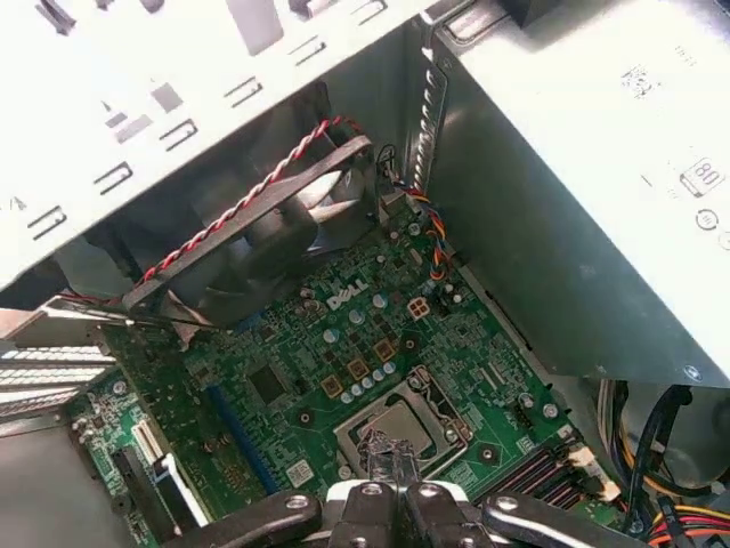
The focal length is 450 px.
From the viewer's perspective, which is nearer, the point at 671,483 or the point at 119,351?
the point at 119,351

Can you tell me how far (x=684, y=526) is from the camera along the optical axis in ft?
0.692

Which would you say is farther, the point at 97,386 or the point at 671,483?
the point at 97,386

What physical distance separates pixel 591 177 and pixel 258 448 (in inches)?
8.97

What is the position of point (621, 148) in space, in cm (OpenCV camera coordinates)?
(7.9, -4.0, 13.7)

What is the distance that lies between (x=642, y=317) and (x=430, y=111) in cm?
11.4

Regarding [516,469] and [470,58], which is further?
[516,469]

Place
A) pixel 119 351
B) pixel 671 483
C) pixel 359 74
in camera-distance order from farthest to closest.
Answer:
pixel 671 483 → pixel 119 351 → pixel 359 74

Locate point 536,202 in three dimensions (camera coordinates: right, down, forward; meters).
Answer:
(0.061, -0.027, 0.160)

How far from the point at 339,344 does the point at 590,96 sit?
187 millimetres

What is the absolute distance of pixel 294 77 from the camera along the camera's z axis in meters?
0.131

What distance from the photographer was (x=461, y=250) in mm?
279

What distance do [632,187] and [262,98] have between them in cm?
11.3

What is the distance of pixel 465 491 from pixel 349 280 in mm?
141

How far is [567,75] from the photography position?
0.468ft

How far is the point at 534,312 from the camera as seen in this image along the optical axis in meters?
0.232

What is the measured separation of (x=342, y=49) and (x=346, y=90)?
1.93 inches

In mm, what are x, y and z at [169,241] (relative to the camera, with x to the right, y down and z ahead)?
(-65, -13, 148)

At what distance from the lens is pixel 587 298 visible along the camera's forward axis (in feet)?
0.558

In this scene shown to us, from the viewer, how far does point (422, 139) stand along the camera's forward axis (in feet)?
0.717

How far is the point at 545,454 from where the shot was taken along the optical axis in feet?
0.824

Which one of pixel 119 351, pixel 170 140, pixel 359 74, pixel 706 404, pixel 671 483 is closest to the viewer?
pixel 170 140

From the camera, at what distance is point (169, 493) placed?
197 mm
